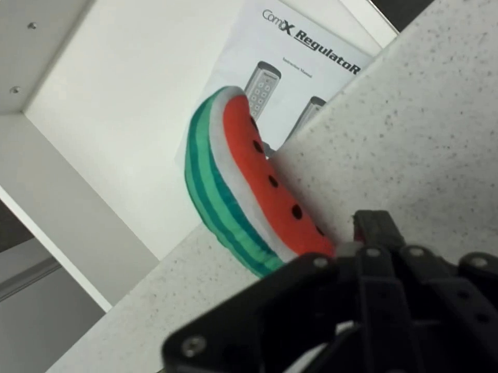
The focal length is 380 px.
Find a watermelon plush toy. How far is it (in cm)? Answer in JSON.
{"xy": [253, 215], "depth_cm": 19.7}
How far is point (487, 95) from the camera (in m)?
0.195
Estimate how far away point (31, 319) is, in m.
0.458
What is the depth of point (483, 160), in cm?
20.4
